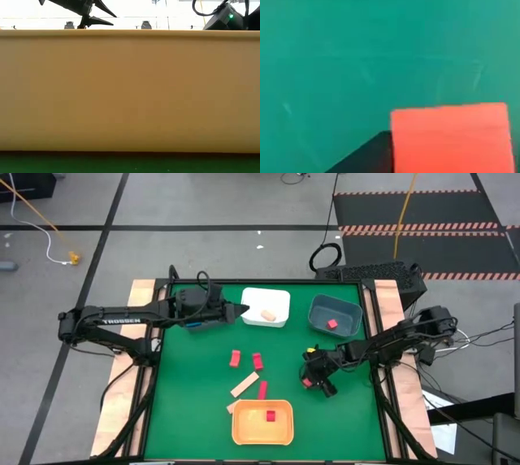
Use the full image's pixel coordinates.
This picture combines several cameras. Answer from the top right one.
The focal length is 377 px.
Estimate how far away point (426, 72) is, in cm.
11.7
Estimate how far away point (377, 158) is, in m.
0.084
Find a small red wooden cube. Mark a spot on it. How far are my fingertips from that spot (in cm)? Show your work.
Where the fingertips would meet: pixel (463, 145), depth: about 10.9 cm
Small red wooden cube: pixel (453, 164), depth: about 9.1 cm
Forward = object depth - fingertip depth = 9.1 - 10.9 = -1.8 cm
Right of the fingertips: about -0.4 cm
Down from the fingertips: about 0.2 cm
Total distance = sqrt(forward^2 + right^2 + down^2) = sqrt((-1.8)^2 + (-0.4)^2 + 0.2^2) = 1.9 cm
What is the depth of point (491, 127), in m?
0.093
